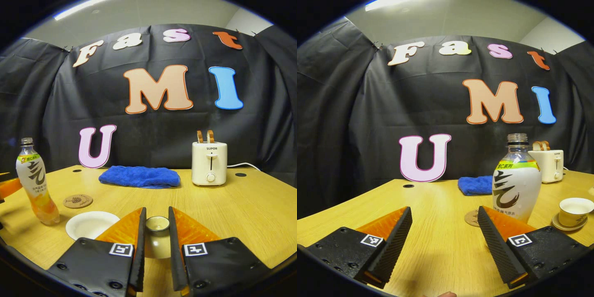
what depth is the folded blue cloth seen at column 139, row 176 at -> 53.5 centimetres
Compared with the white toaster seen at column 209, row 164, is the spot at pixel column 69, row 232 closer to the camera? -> yes
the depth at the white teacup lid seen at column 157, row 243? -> 9.5 centimetres
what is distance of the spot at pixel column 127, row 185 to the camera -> 50.2 centimetres
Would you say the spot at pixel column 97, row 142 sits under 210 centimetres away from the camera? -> yes
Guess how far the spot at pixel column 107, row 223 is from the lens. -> 18.6 centimetres
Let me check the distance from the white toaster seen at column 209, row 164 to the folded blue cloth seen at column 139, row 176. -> 28.2 centimetres
